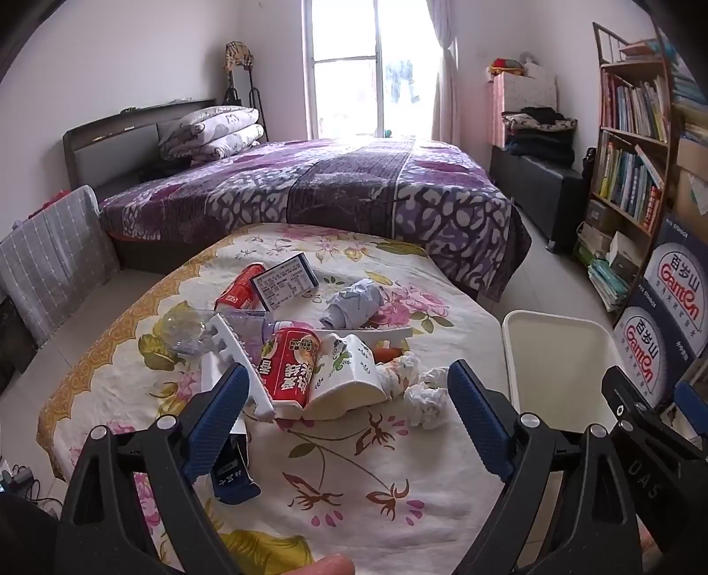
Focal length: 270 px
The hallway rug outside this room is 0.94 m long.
<question>the depth at the smooth printed paper cup at (349,376)? No need to be exact.</question>
<answer>0.22 m</answer>
<question>Please determine whether the spot at (289,370) is closer to the camera than the spot at (406,294).</question>
<answer>Yes</answer>
<question>What distance separates the smooth printed paper cup at (349,376) from the spot at (289,370)? No need to be exact.</question>
<answer>0.06 m</answer>
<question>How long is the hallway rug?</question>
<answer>The hallway rug is 0.94 m long.</answer>
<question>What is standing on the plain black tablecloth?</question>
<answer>The tablecloth is pale and floral, not black.</answer>
<question>Is the spot at (394,478) nearer the camera than the spot at (335,91), or is it the reverse?</question>
<answer>The spot at (394,478)</answer>
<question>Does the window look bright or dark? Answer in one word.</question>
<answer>Bright</answer>
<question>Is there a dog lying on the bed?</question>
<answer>No, there's no dog there.</answer>
